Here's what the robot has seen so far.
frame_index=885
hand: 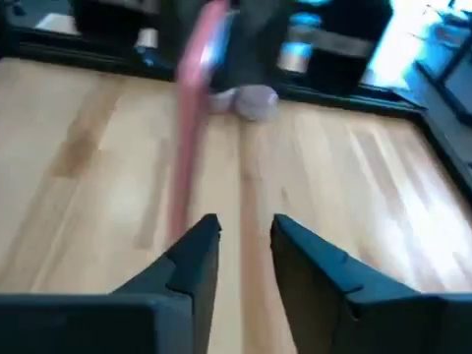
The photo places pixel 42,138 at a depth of 409 millimetres.
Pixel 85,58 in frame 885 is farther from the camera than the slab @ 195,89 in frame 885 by 399 millimetres.
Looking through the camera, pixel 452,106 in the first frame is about 2349 millimetres away.
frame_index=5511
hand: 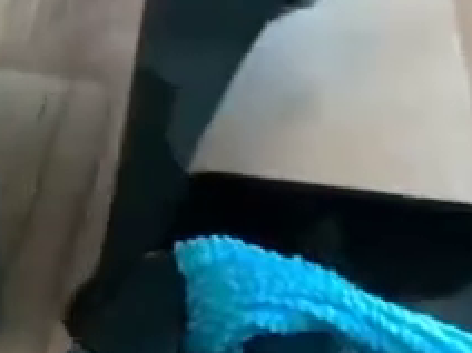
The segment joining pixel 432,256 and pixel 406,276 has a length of 8 millimetres.
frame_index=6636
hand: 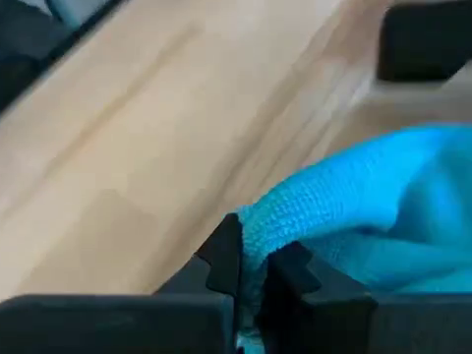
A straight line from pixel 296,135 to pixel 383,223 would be 93 millimetres long.
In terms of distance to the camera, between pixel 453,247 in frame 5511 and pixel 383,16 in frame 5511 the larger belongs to pixel 383,16 in frame 5511.
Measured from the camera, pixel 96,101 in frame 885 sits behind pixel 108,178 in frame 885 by 97 millimetres.
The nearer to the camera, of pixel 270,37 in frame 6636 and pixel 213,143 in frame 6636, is pixel 213,143 in frame 6636.
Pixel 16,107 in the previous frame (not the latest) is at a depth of 166 millimetres.
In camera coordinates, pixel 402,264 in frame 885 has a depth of 378 millimetres.
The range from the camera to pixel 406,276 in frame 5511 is 152 millimetres.
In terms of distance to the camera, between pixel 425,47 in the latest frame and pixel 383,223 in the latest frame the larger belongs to pixel 425,47 in the latest frame.
